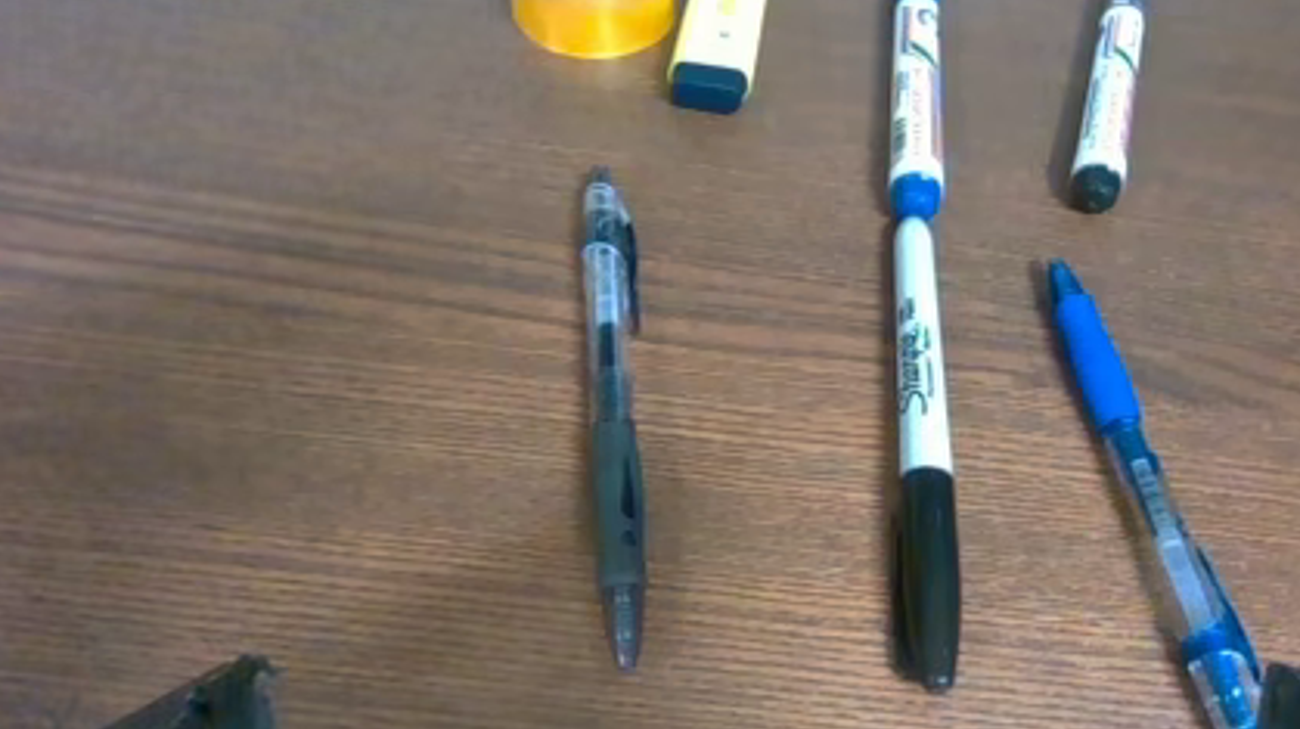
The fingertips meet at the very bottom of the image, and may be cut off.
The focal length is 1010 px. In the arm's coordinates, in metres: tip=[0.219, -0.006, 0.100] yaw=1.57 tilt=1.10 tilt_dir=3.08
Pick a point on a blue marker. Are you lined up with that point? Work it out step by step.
Blue marker: pixel (919, 54)
Going straight down, the gripper lands: below the picture
Error right in the picture ~ 0.057 m
Error up in the picture ~ 0.247 m
Picture right, in the arm's axes = (cos(yaw), sin(yaw)) = (cos(1.57), sin(1.57)) = (0.001, 1.000)
Picture up, in the arm's axes = (-sin(yaw), cos(yaw)) = (-1.000, 0.001)
Move = error right * picture right + error up * picture up = 0.057 * (0.001, 1.000) + 0.247 * (-1.000, 0.001) = (-0.247, 0.057) m
Goal = tip + move = (0.219, -0.006) + (-0.247, 0.057) = (-0.028, 0.051) m
Distance to move = sqrt((-0.247)**2 + 0.057**2) = 0.253 m
Lined up (within 0.02 m)? 0.253 >= 0.02, so no
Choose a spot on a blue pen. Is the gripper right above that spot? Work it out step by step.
Blue pen: pixel (1214, 649)
Going straight down, the gripper lands: below the picture
Error right in the picture ~ 0.109 m
Error up in the picture ~ 0.054 m
Picture right, in the arm's axes = (cos(yaw), sin(yaw)) = (cos(1.57), sin(1.57)) = (0.001, 1.000)
Picture up, in the arm's axes = (-sin(yaw), cos(yaw)) = (-1.000, 0.001)
Move = error right * picture right + error up * picture up = 0.109 * (0.001, 1.000) + 0.054 * (-1.000, 0.001) = (-0.054, 0.109) m
Goal = tip + move = (0.219, -0.006) + (-0.054, 0.109) = (0.165, 0.103) m
Distance to move = sqrt((-0.054)**2 + 0.109**2) = 0.122 m
Lined up (within 0.02 m)? 0.122 >= 0.02, so no
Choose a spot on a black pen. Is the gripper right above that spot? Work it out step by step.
Black pen: pixel (609, 255)
Going straight down, the gripper lands: below the picture
Error right in the picture ~ -0.033 m
Error up in the picture ~ 0.154 m
Picture right, in the arm's axes = (cos(yaw), sin(yaw)) = (cos(1.57), sin(1.57)) = (0.001, 1.000)
Picture up, in the arm's axes = (-sin(yaw), cos(yaw)) = (-1.000, 0.001)
Move = error right * picture right + error up * picture up = -0.033 * (0.001, 1.000) + 0.154 * (-1.000, 0.001) = (-0.154, -0.033) m
Goal = tip + move = (0.219, -0.006) + (-0.154, -0.033) = (0.065, -0.039) m
Distance to move = sqrt((-0.154)**2 + (-0.033)**2) = 0.157 m
Lined up (within 0.02 m)? 0.157 >= 0.02, so no
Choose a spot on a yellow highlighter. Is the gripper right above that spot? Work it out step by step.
Yellow highlighter: pixel (712, 69)
Going straight down, the gripper lands: below the picture
Error right in the picture ~ -0.010 m
Error up in the picture ~ 0.230 m
Picture right, in the arm's axes = (cos(yaw), sin(yaw)) = (cos(1.57), sin(1.57)) = (0.001, 1.000)
Picture up, in the arm's axes = (-sin(yaw), cos(yaw)) = (-1.000, 0.001)
Move = error right * picture right + error up * picture up = -0.010 * (0.001, 1.000) + 0.230 * (-1.000, 0.001) = (-0.230, -0.010) m
Goal = tip + move = (0.219, -0.006) + (-0.230, -0.010) = (-0.011, -0.016) m
Distance to move = sqrt((-0.230)**2 + (-0.010)**2) = 0.230 m
Lined up (within 0.02 m)? 0.230 >= 0.02, so no
